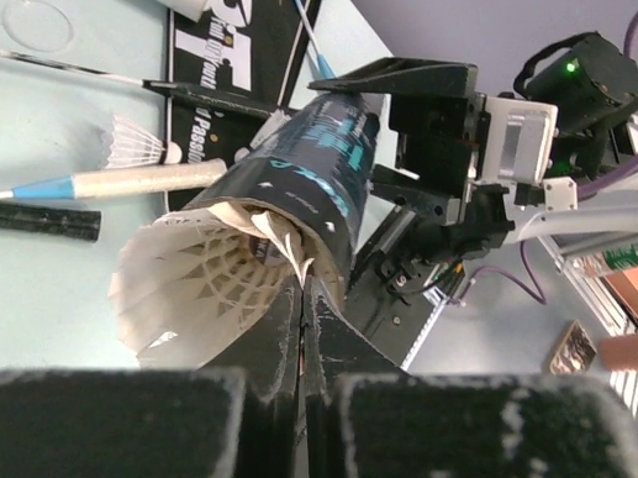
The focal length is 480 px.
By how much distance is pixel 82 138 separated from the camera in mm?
486

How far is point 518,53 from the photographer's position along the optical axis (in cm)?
78.1

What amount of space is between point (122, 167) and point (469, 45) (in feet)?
2.054

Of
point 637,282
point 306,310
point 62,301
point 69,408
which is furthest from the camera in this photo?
point 637,282

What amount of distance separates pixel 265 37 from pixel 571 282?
2.340 ft

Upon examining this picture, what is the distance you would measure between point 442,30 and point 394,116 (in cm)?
52.0

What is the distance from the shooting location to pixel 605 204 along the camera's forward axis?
0.557 metres

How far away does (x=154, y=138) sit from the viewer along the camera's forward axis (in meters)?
0.489

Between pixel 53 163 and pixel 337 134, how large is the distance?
1.138ft

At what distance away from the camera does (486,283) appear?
2.547 feet

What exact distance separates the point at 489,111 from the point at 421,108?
6.1 cm

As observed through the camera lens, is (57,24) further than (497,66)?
No

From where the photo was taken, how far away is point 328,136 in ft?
0.779

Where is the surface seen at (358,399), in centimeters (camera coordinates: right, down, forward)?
(0.3, 1.2, 3.5)

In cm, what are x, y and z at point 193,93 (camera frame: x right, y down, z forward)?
(-14.3, -16.5, 53.9)

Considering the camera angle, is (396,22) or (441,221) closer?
(441,221)

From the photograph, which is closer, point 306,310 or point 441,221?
point 306,310

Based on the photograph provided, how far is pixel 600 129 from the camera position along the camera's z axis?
0.378m

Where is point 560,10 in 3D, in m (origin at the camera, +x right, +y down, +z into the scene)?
(0.360, -0.339, 0.709)

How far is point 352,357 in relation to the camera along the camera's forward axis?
0.085 metres

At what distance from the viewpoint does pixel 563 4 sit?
70.3 cm

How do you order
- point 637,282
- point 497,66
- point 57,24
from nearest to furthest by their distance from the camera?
point 57,24
point 497,66
point 637,282

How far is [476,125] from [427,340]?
0.400m
